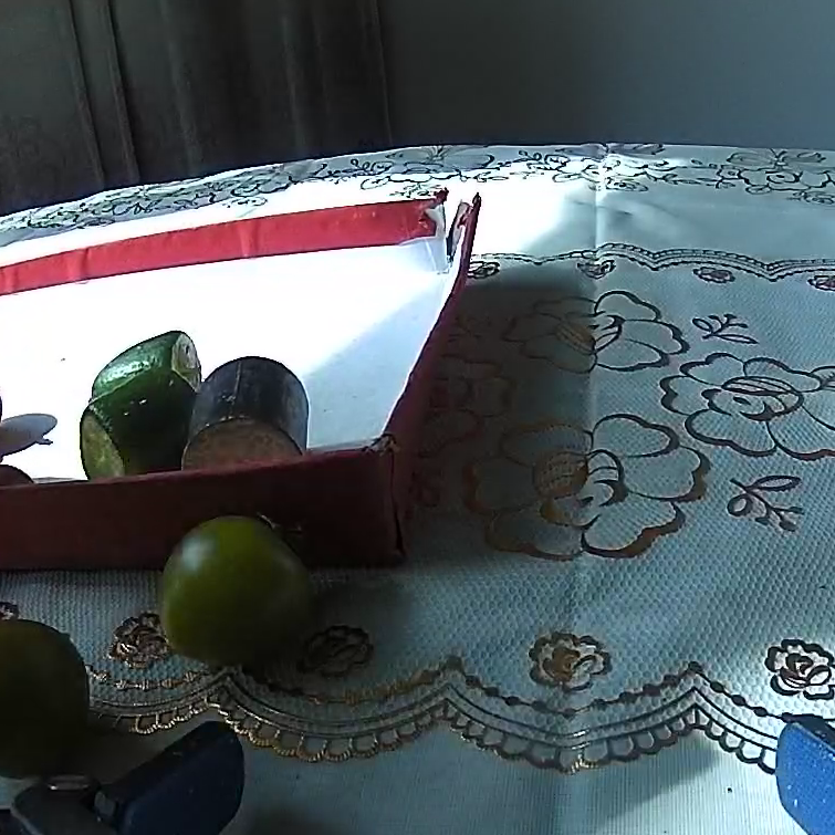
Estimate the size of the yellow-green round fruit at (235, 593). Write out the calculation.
Physical size ≈ 3.2 cm
Edges: (235, 517), (235, 664)
Size in the image = 664 − 517 = 147 px
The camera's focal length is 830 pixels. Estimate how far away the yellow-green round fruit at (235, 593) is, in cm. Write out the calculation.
Distance = focal length × physical size ÷ size in the image = 830 × 3.2 ÷ 147 = 18.1 cm
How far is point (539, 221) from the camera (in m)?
0.416
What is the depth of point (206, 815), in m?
0.115
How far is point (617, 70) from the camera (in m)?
1.055
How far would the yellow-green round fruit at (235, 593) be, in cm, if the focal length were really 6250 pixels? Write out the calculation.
Distance = focal length × physical size ÷ size in the image = 6250 × 3.2 ÷ 147 = 136.1 cm
